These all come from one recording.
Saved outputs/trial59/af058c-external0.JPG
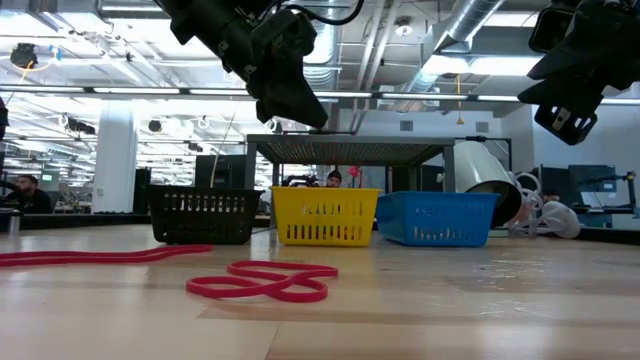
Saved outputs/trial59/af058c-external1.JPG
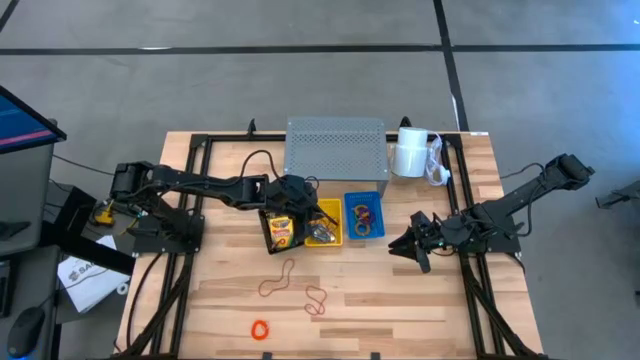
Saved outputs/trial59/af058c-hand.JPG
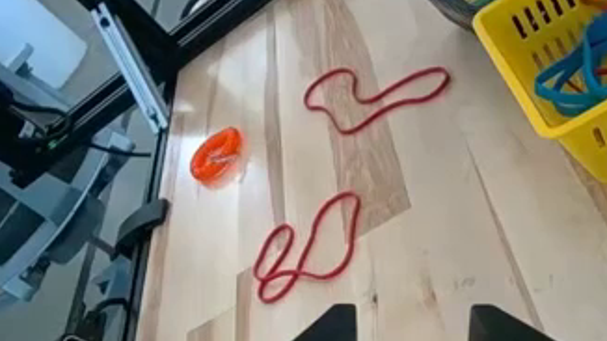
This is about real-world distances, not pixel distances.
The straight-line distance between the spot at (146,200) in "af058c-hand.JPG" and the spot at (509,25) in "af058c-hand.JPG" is 15 inches.
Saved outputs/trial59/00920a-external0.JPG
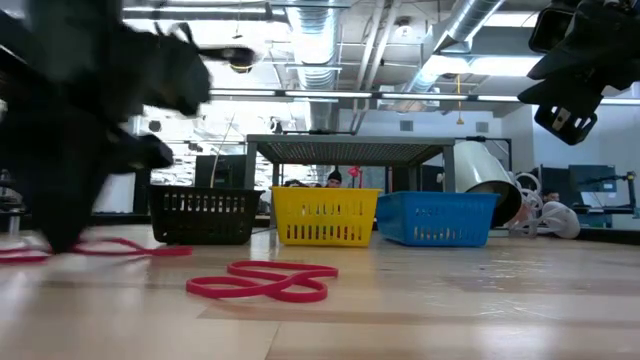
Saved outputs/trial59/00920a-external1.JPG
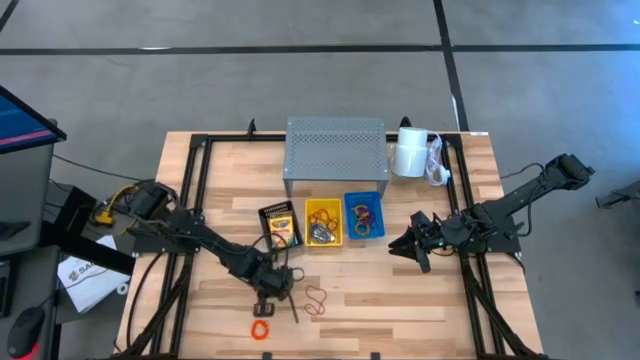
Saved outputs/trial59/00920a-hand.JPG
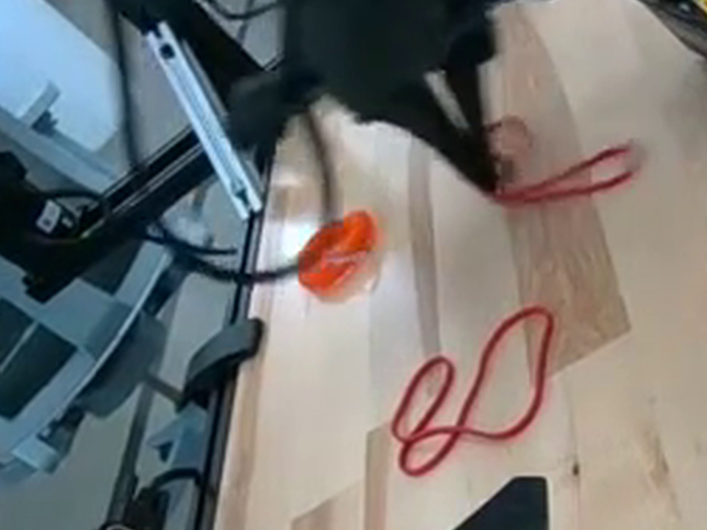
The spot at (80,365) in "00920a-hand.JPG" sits 70 inches from the camera.
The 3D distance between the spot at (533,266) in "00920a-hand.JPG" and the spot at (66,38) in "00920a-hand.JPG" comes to 172 inches.
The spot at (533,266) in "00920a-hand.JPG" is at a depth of 16 inches.
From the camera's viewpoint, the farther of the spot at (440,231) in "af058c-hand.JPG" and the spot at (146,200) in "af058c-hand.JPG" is the spot at (146,200) in "af058c-hand.JPG".
